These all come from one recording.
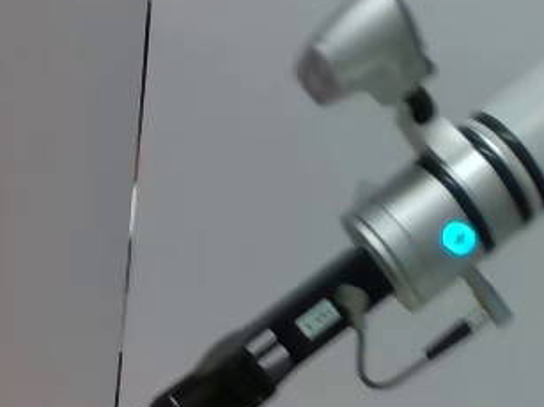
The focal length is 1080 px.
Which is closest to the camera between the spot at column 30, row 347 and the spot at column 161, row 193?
the spot at column 30, row 347
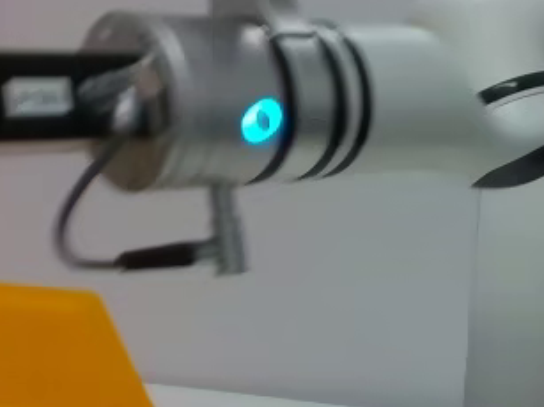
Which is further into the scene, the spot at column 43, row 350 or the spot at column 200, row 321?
the spot at column 200, row 321
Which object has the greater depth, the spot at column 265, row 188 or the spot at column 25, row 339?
the spot at column 265, row 188
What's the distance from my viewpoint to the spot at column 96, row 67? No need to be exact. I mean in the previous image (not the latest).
831 mm
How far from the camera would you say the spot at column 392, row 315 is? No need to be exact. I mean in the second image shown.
791 mm
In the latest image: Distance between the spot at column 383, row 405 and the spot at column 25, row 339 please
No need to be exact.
353 mm
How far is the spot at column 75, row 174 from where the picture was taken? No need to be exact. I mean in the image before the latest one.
813 mm
